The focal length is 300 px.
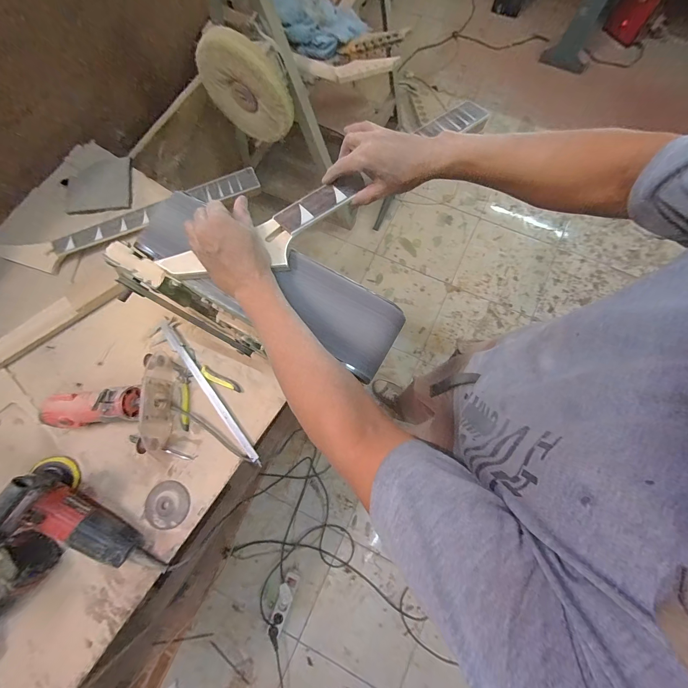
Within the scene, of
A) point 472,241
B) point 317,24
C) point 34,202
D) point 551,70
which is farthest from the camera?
point 551,70

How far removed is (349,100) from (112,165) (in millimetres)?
1168

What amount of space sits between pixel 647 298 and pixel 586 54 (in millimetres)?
2386

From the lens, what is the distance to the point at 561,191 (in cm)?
35.7

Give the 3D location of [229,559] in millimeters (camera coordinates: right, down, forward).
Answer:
(-450, 845, 1177)

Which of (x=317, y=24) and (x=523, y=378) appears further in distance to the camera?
(x=317, y=24)

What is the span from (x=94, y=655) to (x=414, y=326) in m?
1.316

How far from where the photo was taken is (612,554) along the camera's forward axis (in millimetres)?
145

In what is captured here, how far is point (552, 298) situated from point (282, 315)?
1487 millimetres

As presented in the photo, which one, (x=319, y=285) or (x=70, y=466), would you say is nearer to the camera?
(x=319, y=285)

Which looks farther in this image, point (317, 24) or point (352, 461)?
point (317, 24)

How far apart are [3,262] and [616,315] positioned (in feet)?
3.800

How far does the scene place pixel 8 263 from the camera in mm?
724

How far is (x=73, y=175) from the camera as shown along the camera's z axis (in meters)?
0.798

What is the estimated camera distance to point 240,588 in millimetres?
1158

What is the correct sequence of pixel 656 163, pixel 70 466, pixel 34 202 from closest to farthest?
1. pixel 656 163
2. pixel 70 466
3. pixel 34 202

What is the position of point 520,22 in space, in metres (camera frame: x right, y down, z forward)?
(0.976, -1.779, 1.659)

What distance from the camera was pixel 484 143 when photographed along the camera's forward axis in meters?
0.369

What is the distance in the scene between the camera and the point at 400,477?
0.735 ft

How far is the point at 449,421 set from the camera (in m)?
0.546

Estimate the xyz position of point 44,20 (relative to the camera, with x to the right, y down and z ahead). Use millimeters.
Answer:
(-700, -756, 699)

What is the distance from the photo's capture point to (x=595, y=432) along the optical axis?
19.4 cm

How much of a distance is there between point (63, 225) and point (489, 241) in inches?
62.06
